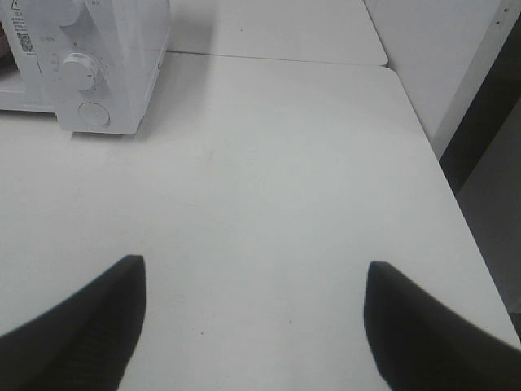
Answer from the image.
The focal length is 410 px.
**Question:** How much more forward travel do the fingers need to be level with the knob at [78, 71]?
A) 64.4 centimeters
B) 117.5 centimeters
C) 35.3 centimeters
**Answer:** C

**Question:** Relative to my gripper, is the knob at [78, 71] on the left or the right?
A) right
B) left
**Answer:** B

